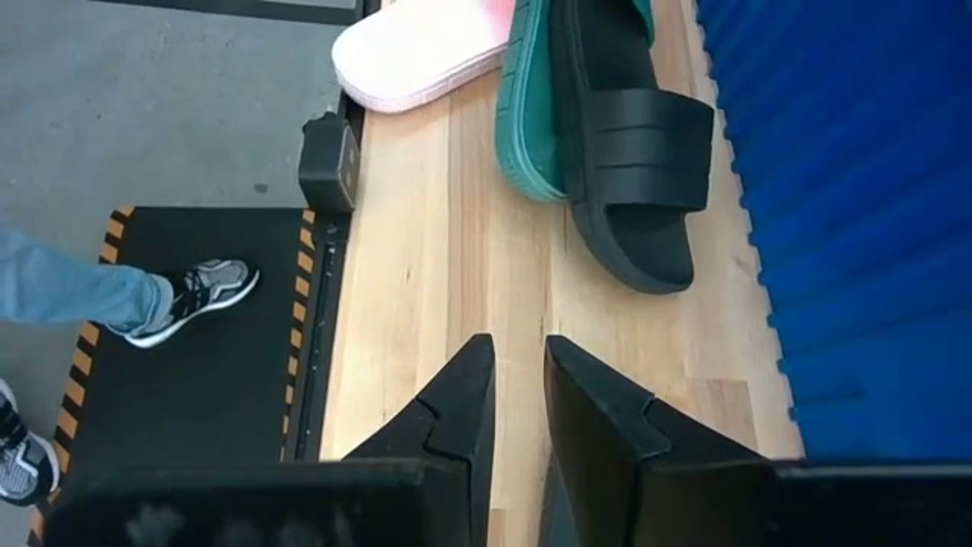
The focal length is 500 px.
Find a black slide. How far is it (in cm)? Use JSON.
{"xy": [632, 128], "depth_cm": 28.4}
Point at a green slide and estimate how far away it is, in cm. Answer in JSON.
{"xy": [524, 107], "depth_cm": 30.9}
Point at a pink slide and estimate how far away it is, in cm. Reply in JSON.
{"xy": [430, 43], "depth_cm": 36.8}
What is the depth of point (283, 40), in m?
1.403
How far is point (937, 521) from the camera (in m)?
0.037
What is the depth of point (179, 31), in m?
1.376
